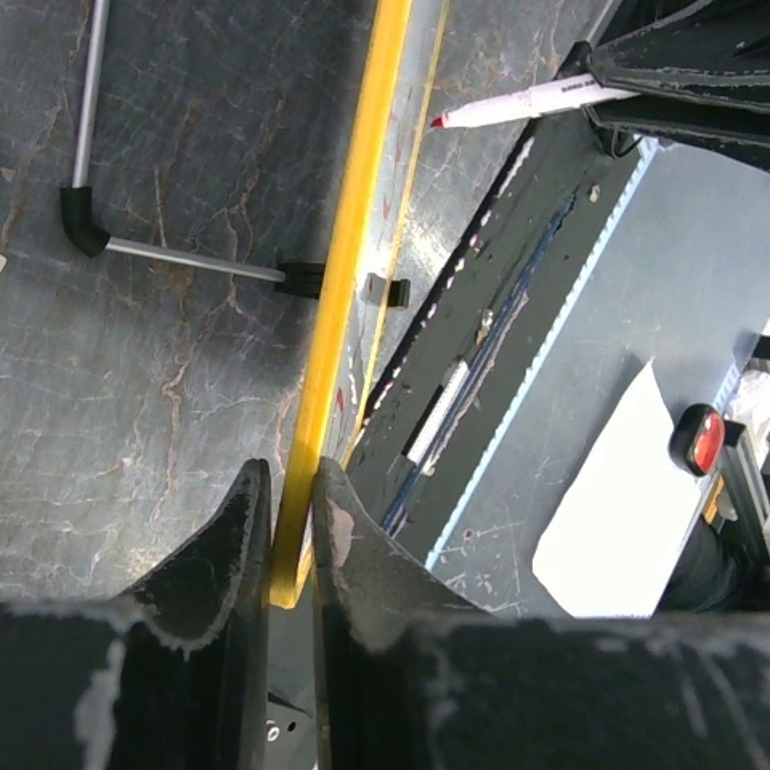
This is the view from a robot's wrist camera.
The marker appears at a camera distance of 8.8 in.
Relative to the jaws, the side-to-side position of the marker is 3.5 in to the right.
